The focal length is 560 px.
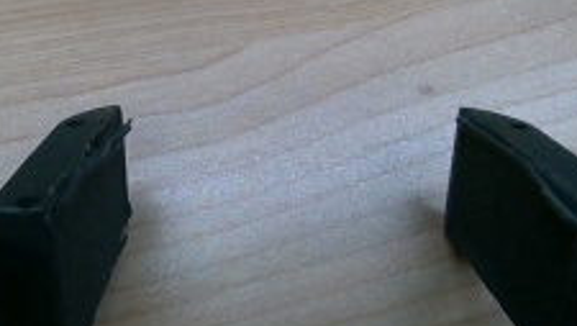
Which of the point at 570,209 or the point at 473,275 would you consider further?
the point at 473,275

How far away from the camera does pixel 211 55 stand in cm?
12.6

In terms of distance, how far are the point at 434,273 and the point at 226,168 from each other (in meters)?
0.04

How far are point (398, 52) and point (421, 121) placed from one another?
1.8 centimetres

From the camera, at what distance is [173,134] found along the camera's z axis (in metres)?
0.12

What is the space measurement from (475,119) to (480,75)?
46 millimetres

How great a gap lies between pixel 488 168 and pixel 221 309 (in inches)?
2.03

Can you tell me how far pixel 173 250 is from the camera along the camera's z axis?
10.6 cm

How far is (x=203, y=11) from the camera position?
0.428 feet

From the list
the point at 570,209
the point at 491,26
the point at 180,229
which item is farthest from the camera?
the point at 491,26

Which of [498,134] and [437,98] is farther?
[437,98]

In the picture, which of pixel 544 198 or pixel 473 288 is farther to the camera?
pixel 473 288

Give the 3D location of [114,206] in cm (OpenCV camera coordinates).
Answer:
(-2.7, 0.7, 8.6)

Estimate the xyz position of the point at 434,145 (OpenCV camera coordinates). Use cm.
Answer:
(3.0, -0.4, 12.1)

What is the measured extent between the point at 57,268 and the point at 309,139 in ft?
0.21

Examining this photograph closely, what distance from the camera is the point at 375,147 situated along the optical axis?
0.12 m

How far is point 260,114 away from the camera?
0.12m

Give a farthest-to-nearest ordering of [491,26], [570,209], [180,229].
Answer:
1. [491,26]
2. [180,229]
3. [570,209]

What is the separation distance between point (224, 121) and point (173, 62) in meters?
0.02

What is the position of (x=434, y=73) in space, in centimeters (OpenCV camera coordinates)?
(3.3, -2.1, 12.9)

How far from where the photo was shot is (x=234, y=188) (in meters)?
0.11

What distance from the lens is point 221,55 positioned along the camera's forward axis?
12.6 cm

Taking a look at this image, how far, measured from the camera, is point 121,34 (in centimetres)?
12.6
